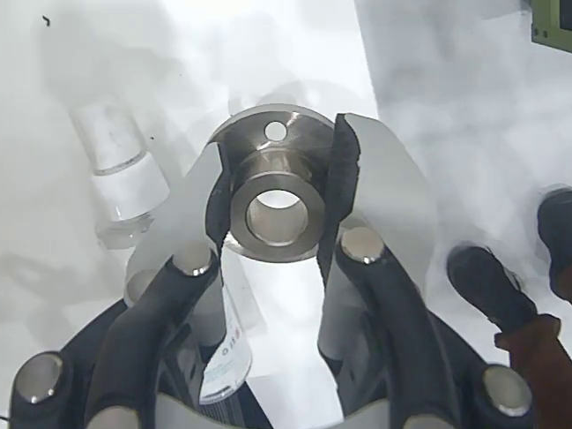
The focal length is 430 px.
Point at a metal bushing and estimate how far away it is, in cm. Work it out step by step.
Location: (276, 148)
Edges: (259, 260), (275, 105)
Size in the image = √((275 - 259)² + (260 - 105)²) = 156 px
True size ≈ 4.7 cm
Depth = focal length · true size / size in the image = 430 · 4.7 / 156 = 13.0 cm
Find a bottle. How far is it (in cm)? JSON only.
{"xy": [127, 180], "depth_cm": 16.4}
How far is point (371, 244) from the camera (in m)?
0.087
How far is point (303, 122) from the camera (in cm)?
12.8
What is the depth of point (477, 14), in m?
0.713
